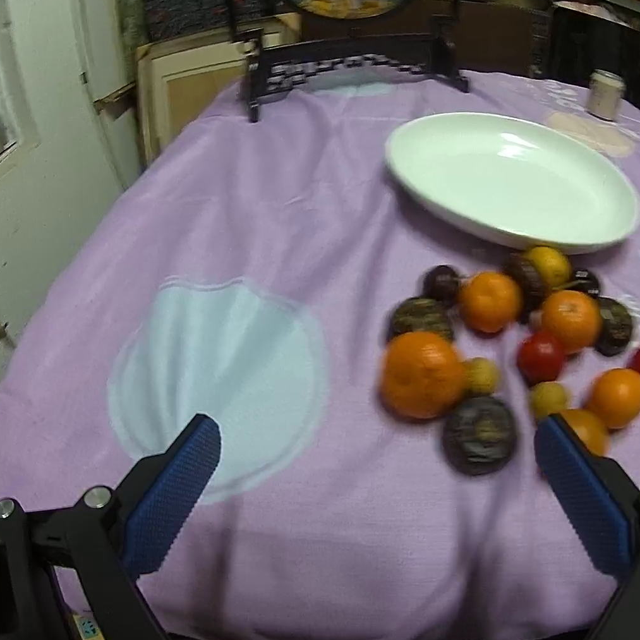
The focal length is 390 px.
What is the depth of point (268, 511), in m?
0.161
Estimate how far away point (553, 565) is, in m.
0.138
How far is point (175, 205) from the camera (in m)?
0.347
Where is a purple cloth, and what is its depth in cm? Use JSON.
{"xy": [237, 288], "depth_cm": 26.5}
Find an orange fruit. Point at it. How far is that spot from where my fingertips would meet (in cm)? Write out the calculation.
Where the fingertips would meet: at (375, 406), depth ≈ 13.1 cm
Orange fruit: at (423, 382), depth ≈ 18.1 cm
Ahead = object depth − fingertip depth = 18.1 − 13.1 = 5.0 cm
Right of the fingertips ≈ 2.3 cm
Down from the fingertips ≈ 0.2 cm
Total distance = √(ahead² + right² + down²) = √(5.0² + 2.3² + 0.2²) = 5.5 cm
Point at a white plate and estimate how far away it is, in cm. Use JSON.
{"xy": [514, 182], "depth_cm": 36.6}
